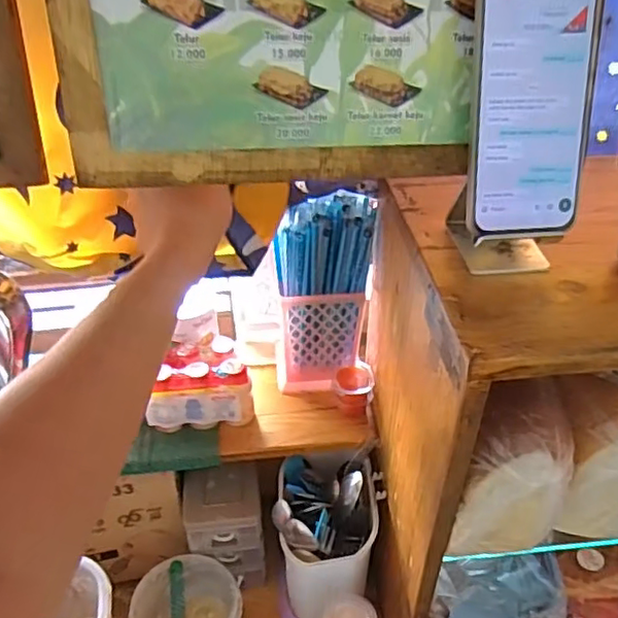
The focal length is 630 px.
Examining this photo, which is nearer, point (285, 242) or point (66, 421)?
point (66, 421)

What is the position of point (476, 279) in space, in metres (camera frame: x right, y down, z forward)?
(0.123, -0.021, 0.459)

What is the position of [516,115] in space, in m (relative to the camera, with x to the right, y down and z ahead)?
(0.138, -0.127, 0.424)

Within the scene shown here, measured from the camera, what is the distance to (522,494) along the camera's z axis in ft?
1.558

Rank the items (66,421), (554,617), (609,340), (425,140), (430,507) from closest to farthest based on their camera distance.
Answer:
(66,421), (609,340), (425,140), (430,507), (554,617)

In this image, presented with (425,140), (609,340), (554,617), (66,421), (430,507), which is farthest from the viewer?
(554,617)

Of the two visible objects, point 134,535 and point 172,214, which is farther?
point 134,535

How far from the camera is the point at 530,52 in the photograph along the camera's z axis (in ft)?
1.363

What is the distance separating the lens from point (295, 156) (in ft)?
1.454

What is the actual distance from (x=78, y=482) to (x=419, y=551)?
322mm

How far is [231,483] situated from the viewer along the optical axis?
29.88 inches

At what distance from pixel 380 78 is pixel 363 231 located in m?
0.219

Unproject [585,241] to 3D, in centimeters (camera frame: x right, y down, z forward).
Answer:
(22.5, -5.4, 50.5)

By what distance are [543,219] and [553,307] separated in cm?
6.3

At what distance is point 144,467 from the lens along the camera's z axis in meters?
0.691

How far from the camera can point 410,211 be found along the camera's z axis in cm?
54.5

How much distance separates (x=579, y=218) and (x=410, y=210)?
143 mm

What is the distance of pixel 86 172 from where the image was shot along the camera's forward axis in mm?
429

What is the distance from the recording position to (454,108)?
445 mm

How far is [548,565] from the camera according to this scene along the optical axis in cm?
63.1

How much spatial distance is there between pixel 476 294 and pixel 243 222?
0.830ft

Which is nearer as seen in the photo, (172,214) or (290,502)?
(172,214)

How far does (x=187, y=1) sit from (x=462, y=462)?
0.355 metres
